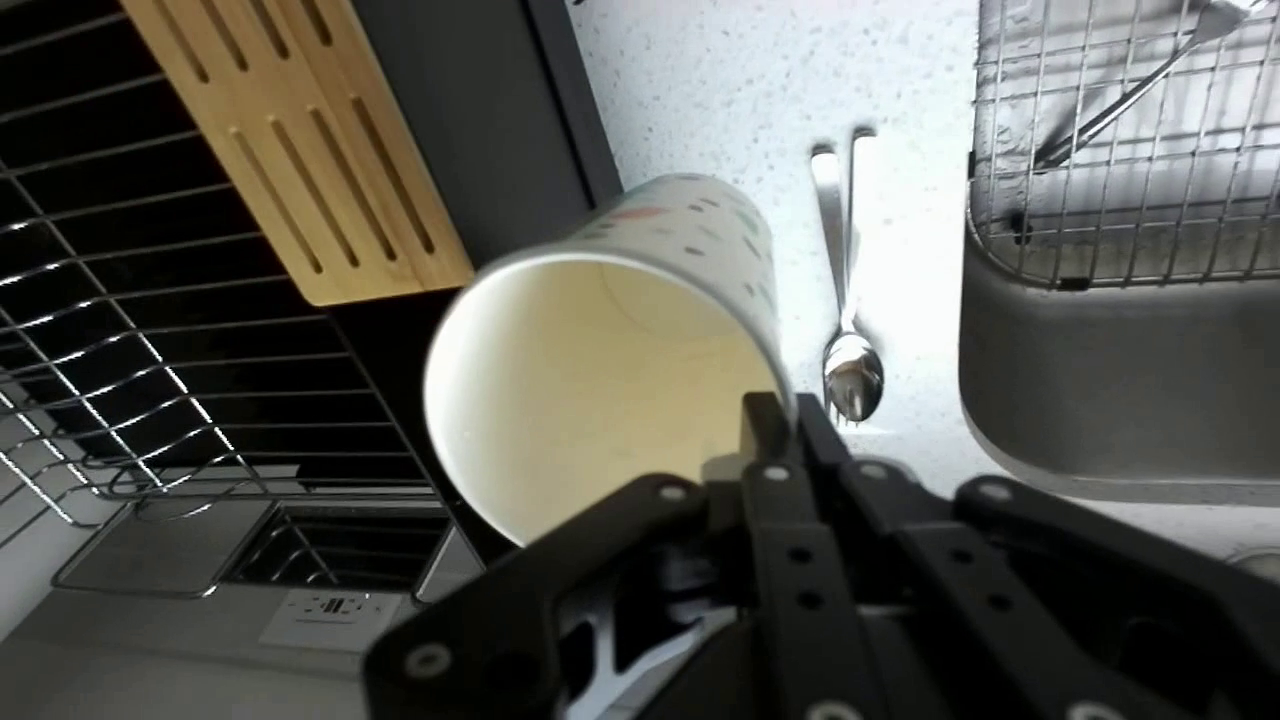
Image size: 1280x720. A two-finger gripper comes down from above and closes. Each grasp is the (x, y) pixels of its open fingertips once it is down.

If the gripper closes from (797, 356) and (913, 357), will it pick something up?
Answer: Yes

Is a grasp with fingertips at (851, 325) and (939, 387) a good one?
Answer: No

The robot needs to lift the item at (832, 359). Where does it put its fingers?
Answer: [[812, 379], [891, 339]]

